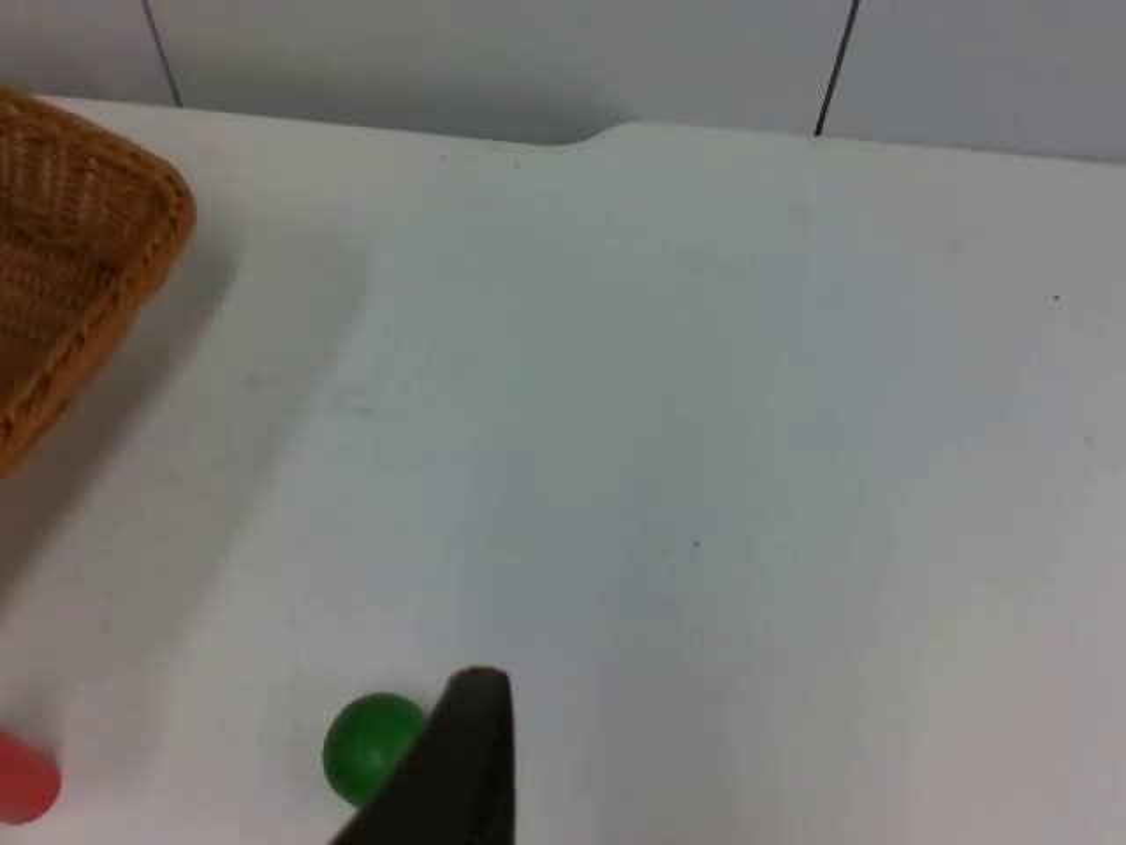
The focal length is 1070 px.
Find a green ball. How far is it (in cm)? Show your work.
Pixel: (377, 729)
Opposite edges: (333, 789), (398, 695)
Span in pixels = sqrt((398 - 333)^2 + (789 - 695)^2) = 114 px
Real span: about 4.3 cm
Depth = focal length * real span / span in pixels = 1070 * 4.3 / 114 = 40.4 cm
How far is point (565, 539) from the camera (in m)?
0.510
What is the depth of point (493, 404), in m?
0.552
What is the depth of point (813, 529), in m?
0.517
